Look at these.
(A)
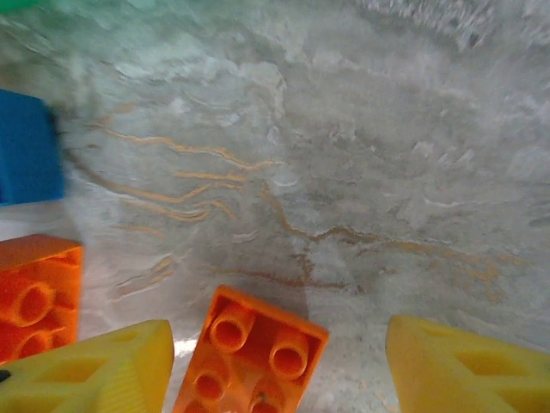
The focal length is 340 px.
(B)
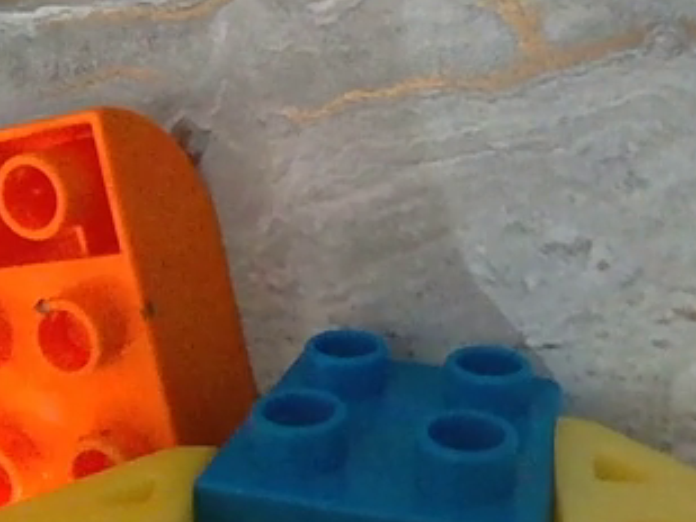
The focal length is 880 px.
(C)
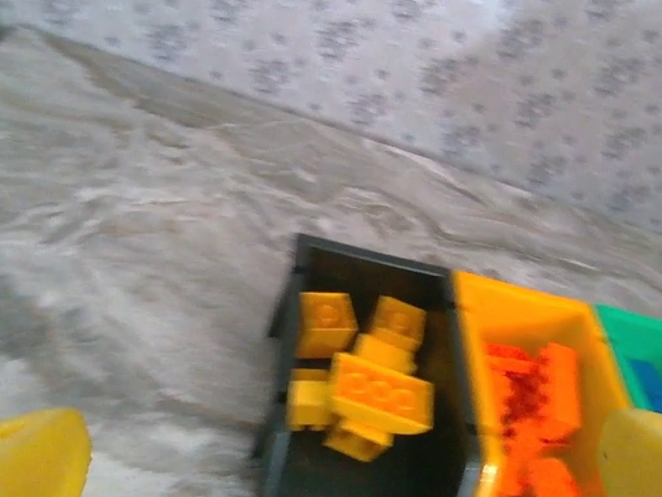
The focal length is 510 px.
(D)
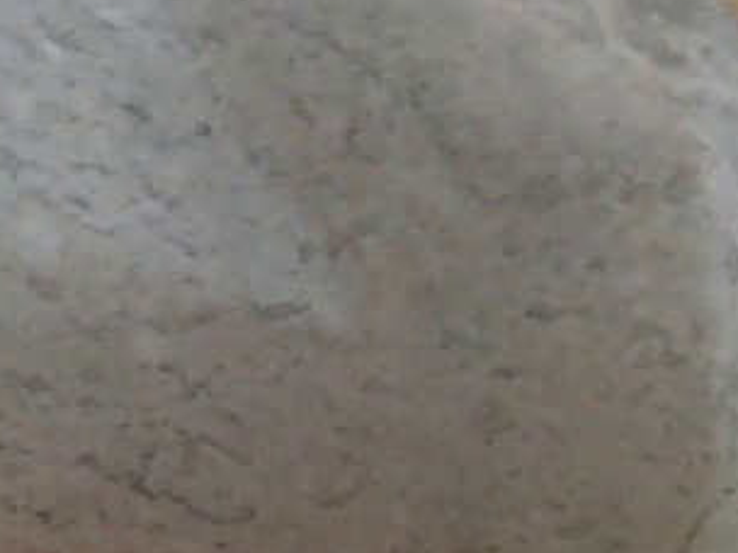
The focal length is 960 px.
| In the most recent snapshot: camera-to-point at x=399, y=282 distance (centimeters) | 8.5 |
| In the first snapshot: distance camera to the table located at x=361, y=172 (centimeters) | 9.7 |
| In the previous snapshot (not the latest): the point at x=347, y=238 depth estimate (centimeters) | 48.1 |
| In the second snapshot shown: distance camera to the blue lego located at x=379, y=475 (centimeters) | 8.3 |
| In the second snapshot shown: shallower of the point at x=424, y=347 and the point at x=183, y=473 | point at x=183, y=473 |
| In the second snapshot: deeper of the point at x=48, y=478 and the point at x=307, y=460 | point at x=48, y=478 |
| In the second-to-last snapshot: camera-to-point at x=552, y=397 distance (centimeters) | 35.3 |
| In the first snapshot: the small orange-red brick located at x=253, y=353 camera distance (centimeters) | 9.7 |
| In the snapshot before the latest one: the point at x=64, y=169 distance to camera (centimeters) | 43.2 |
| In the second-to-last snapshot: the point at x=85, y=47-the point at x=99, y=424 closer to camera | point at x=99, y=424 |
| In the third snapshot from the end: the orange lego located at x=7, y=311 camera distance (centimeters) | 10.3 |
